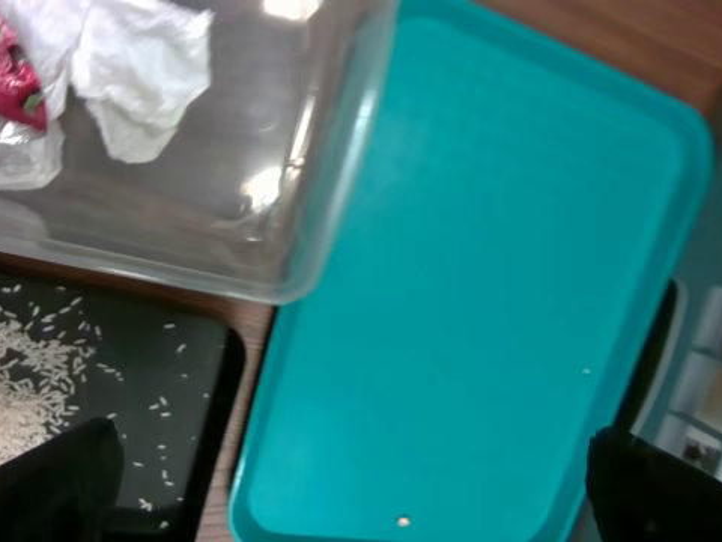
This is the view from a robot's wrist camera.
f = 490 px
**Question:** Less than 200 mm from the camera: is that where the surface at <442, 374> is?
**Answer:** no

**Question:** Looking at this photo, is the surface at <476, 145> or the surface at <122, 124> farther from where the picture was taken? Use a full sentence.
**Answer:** Between the surface at <476, 145> and the surface at <122, 124>, the greater distance from the camera belongs to the surface at <476, 145>.

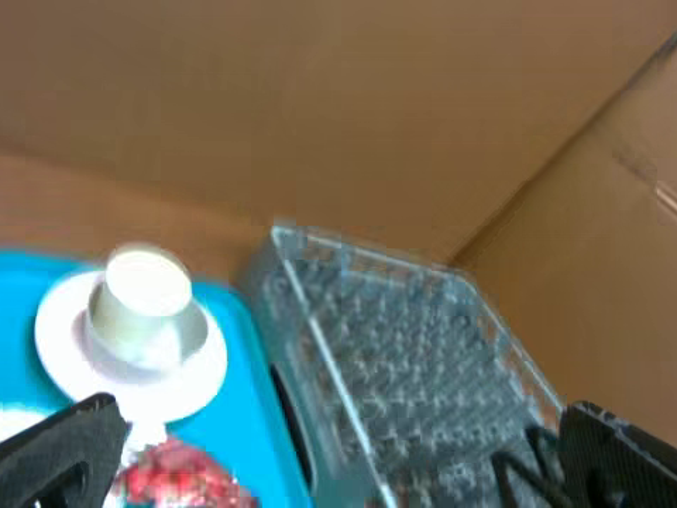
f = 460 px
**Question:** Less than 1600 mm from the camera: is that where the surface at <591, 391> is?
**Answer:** yes

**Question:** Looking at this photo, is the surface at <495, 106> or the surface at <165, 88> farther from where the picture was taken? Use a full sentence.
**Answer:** Between the surface at <495, 106> and the surface at <165, 88>, the greater distance from the camera belongs to the surface at <495, 106>.

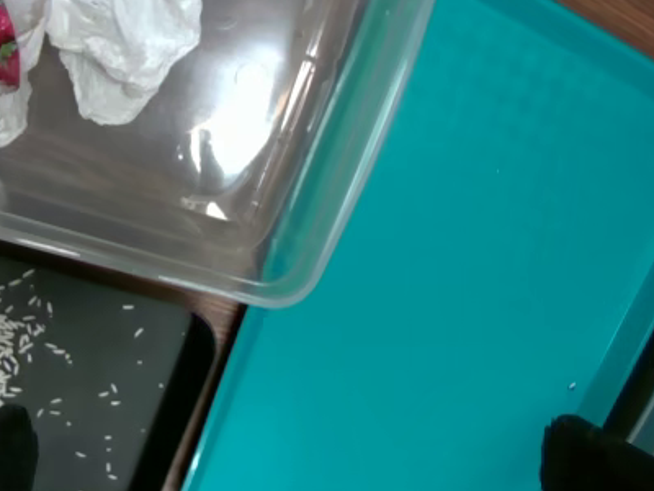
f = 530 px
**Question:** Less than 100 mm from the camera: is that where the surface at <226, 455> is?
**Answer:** no

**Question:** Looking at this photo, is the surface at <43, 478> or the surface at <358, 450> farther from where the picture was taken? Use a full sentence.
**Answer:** Between the surface at <43, 478> and the surface at <358, 450>, the greater distance from the camera belongs to the surface at <358, 450>.

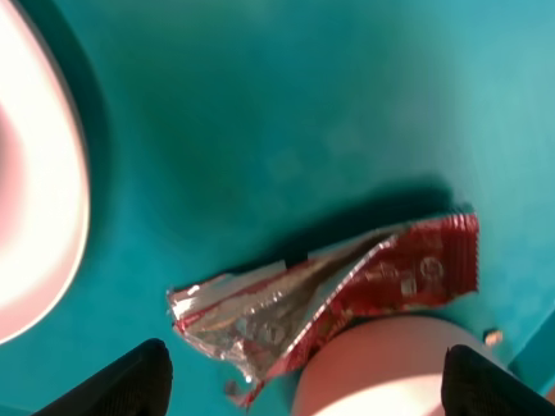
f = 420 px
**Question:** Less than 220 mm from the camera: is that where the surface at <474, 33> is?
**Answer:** yes

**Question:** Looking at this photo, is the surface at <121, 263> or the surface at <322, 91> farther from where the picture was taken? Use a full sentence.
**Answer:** Between the surface at <121, 263> and the surface at <322, 91>, the greater distance from the camera belongs to the surface at <121, 263>.

